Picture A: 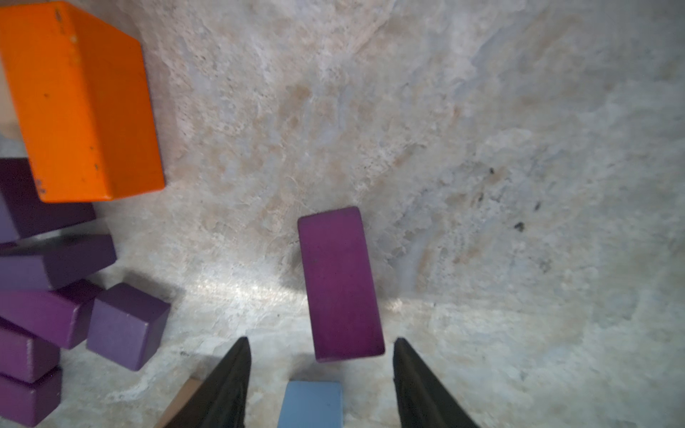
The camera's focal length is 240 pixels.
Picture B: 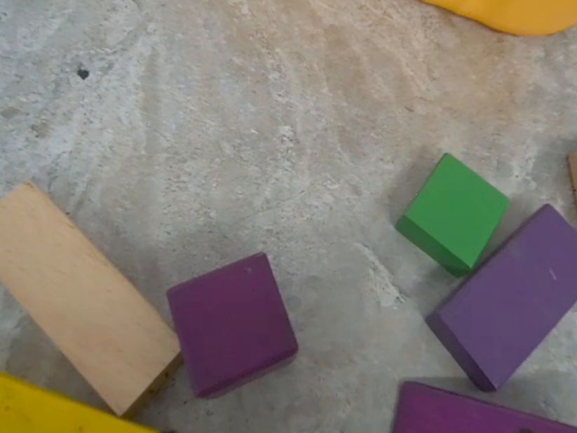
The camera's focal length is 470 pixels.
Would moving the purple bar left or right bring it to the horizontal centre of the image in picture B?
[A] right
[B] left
B
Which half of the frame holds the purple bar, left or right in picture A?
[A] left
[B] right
A
